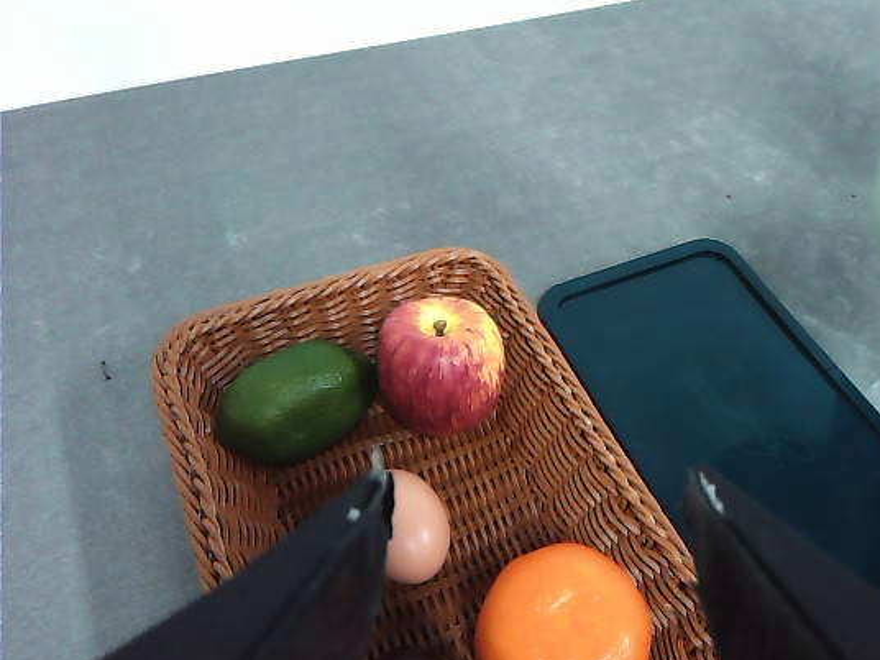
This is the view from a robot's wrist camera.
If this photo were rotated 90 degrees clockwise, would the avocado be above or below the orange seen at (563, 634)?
Above.
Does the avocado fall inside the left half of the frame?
Yes.
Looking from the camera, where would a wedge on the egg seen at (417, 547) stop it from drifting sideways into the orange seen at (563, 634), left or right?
Right.
